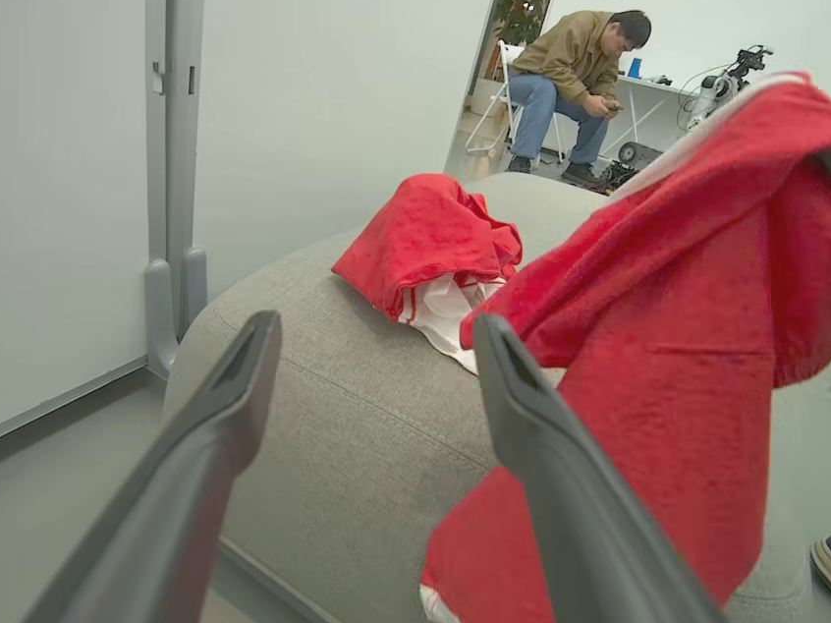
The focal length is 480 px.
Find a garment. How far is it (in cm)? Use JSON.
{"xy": [565, 55], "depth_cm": 265.4}
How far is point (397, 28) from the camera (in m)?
0.967
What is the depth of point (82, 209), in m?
0.569
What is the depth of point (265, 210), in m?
0.862
